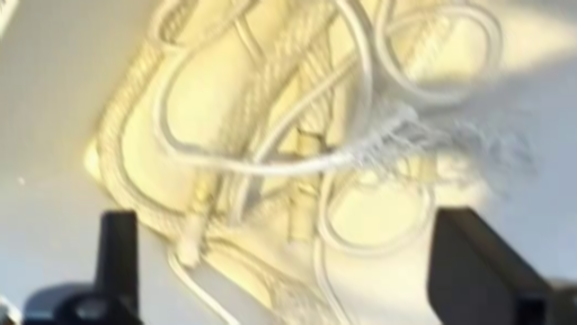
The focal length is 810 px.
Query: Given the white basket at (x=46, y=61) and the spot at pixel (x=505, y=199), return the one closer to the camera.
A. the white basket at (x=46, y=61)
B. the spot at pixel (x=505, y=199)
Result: A
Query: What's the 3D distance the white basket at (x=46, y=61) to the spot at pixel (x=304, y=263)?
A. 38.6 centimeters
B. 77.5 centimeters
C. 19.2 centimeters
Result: C
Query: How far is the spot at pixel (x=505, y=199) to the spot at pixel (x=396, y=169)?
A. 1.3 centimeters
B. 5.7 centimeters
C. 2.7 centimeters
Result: B
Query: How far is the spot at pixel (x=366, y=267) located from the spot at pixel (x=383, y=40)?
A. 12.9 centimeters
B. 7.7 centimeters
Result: A
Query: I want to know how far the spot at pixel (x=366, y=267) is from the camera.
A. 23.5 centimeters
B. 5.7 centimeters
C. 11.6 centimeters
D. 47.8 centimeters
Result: D
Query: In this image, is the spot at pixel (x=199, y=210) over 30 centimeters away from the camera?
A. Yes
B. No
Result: A
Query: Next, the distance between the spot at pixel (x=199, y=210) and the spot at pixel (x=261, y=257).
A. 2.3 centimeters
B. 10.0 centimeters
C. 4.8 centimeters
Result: C
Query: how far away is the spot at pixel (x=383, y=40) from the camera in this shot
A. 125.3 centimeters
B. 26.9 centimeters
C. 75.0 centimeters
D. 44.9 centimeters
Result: D
